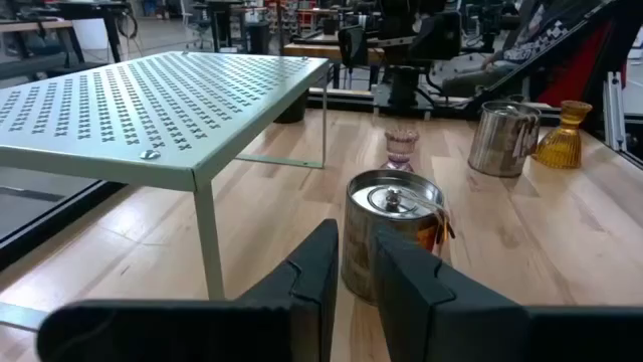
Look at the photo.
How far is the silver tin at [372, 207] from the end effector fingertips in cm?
around 14.0 cm

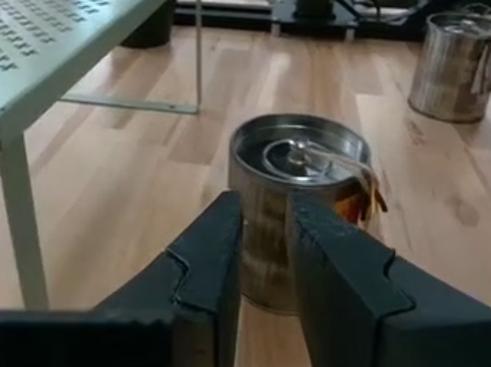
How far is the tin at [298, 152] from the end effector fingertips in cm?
around 15.5 cm

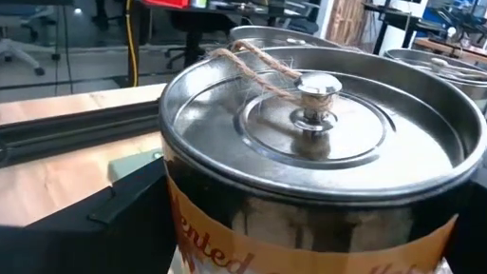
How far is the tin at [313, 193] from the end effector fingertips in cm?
around 5.4 cm

